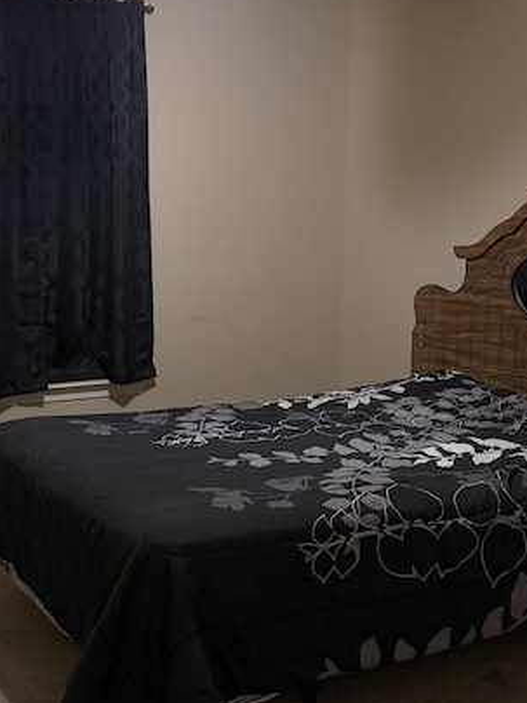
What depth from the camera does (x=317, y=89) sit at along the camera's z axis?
16.5 ft

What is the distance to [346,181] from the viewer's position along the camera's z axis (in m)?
5.18

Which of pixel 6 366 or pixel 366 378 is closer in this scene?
pixel 6 366

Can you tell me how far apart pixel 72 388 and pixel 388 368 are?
1.60 meters

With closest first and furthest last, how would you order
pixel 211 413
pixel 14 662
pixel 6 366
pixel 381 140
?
1. pixel 14 662
2. pixel 211 413
3. pixel 6 366
4. pixel 381 140

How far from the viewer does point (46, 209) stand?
4215 millimetres

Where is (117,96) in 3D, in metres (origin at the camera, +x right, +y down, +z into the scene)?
(-0.64, -1.12, 4.33)

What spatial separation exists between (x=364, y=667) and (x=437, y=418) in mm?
1240

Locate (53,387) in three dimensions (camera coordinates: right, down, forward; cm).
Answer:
(-94, 16, 438)

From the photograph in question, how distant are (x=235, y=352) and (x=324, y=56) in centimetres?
155

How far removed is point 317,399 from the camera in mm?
3741

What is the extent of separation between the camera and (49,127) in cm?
419

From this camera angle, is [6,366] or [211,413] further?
[6,366]

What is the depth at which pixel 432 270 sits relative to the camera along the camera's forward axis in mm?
4748

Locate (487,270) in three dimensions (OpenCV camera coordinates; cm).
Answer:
(91, -33, 415)

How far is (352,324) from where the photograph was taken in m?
5.22

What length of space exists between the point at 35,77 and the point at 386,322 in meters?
2.07

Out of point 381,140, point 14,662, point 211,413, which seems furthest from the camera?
point 381,140

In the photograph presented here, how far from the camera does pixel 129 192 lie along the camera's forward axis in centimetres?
440

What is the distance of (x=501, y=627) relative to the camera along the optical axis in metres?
2.67

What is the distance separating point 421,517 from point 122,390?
90.7 inches

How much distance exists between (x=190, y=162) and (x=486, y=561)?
8.79 ft
